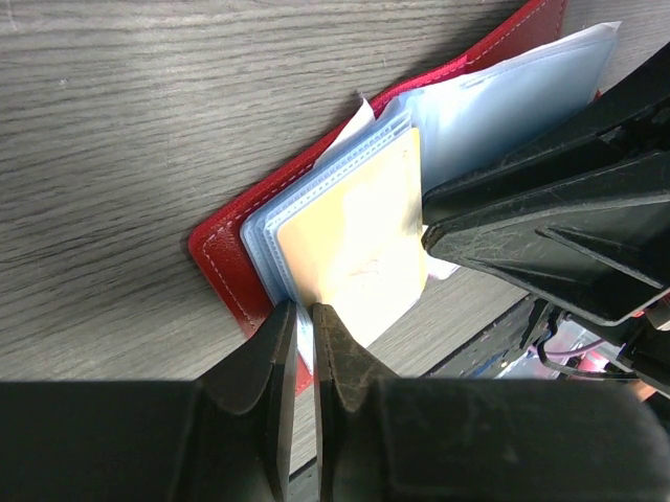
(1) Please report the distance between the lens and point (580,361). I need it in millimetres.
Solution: 501 millimetres.
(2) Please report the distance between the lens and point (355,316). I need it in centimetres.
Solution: 17.0 centimetres.
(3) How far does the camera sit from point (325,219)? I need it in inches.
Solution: 5.2 inches.
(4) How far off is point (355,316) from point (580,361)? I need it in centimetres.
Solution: 43.0 centimetres.
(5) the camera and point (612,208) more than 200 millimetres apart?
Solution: No.
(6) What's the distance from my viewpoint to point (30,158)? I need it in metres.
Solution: 0.079 metres.
